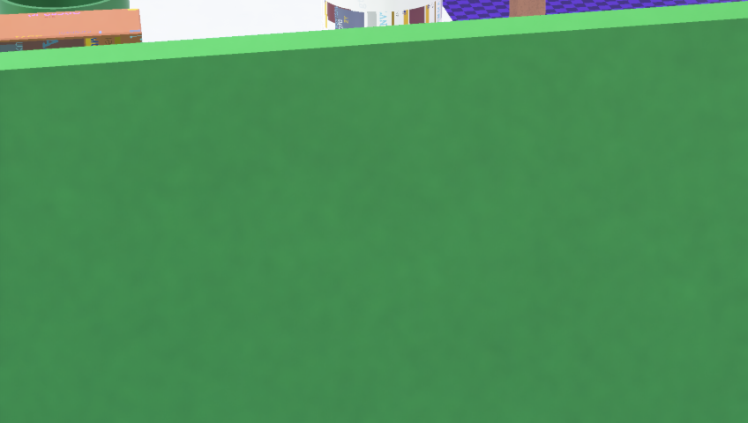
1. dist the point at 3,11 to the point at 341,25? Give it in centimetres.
22
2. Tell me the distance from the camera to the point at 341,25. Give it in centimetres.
150
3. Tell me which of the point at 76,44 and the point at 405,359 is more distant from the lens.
point at 76,44
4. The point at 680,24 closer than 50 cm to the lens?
no
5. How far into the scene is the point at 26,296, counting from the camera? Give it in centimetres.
94
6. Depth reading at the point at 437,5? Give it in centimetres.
151
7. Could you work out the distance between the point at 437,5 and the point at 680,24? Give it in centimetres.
57
